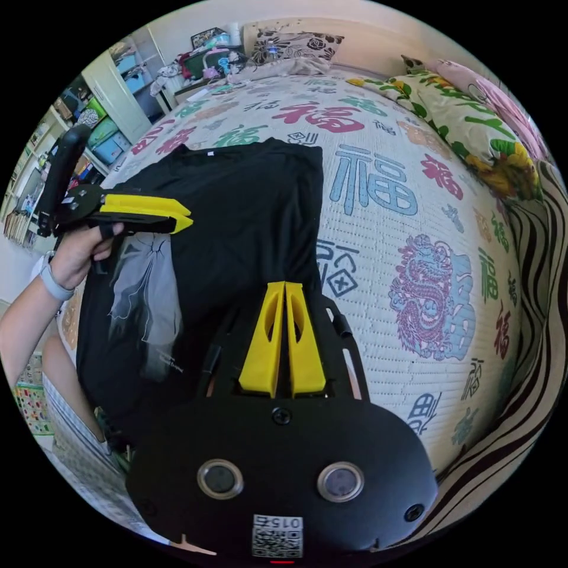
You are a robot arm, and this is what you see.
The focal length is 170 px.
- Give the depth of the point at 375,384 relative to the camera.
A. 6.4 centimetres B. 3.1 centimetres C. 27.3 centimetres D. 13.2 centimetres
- D
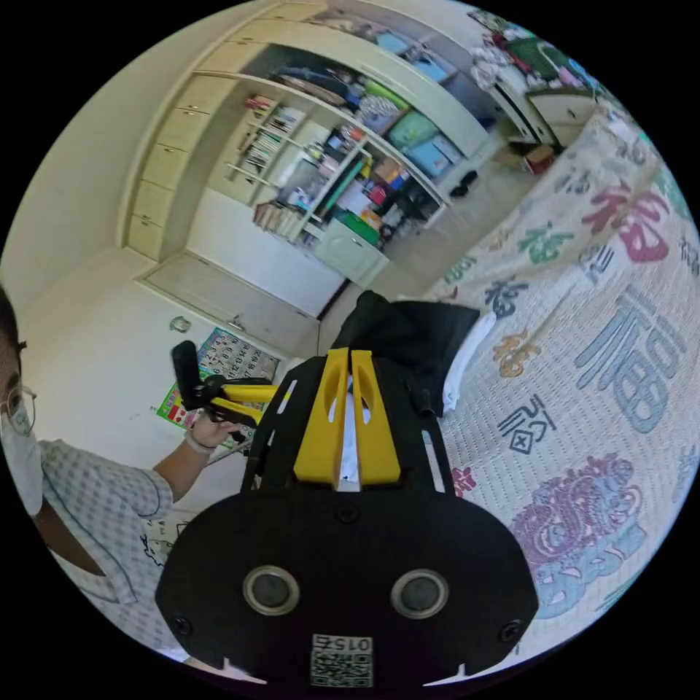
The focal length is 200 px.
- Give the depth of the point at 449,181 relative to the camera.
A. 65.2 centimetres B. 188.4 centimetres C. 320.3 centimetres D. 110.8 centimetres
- D
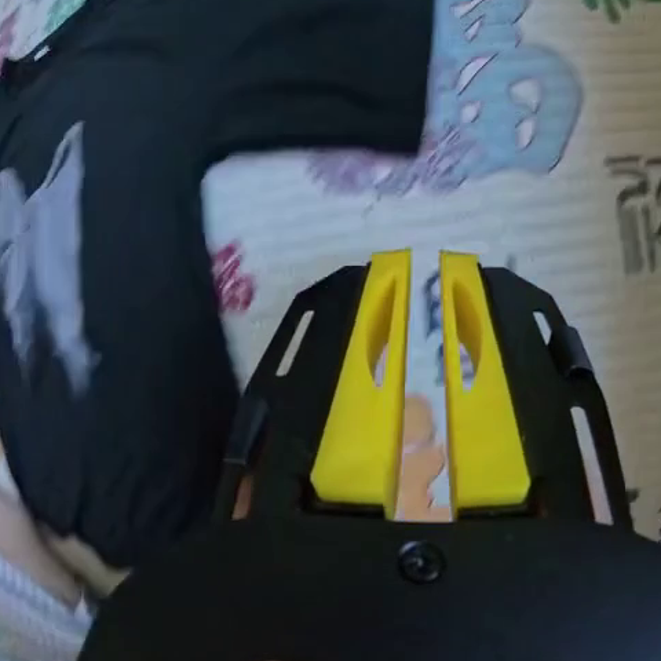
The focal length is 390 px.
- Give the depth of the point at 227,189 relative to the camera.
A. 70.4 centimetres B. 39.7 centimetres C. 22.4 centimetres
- C
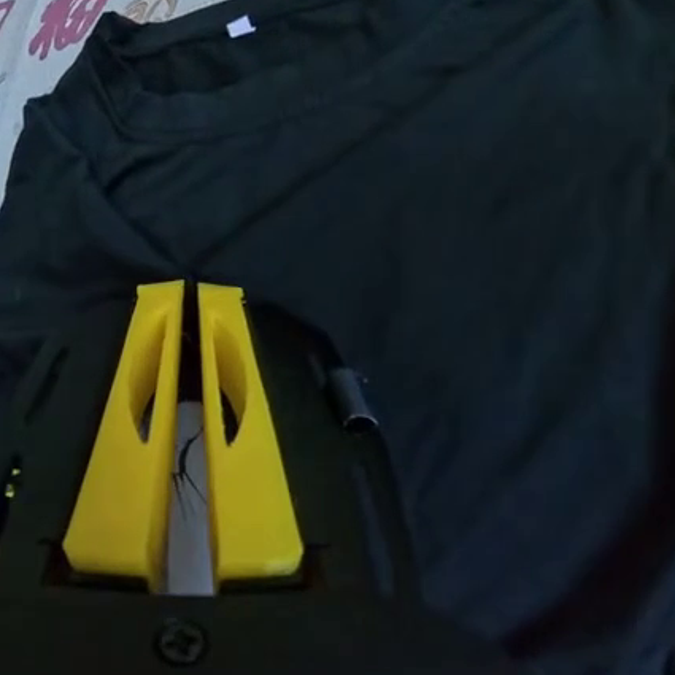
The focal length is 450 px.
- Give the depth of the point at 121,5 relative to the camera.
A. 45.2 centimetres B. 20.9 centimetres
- B
